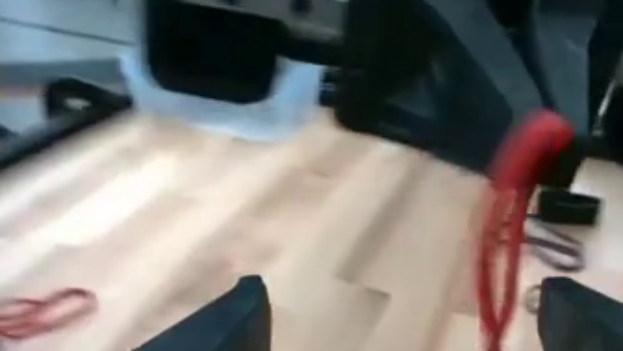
delta depth the spot at pixel (110, 4) vs the spot at pixel (394, 78)? I need it in m. Format: JSON -> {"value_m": 4.325}
For the spot at pixel (91, 58) and the spot at pixel (590, 259), whose distance to the camera is larger? Format: JSON -> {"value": "spot at pixel (91, 58)"}
Estimate how far from the lens the spot at pixel (460, 325) is. I need it in m. Format: JSON -> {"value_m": 0.368}
does the spot at pixel (547, 58) sit closer to the lens than the spot at pixel (254, 231) does
Format: JSON -> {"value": true}
Find the real distance, not the image one, between the spot at pixel (547, 58) and the spot at pixel (460, 325). I need it in m. Format: JSON -> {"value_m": 0.276}
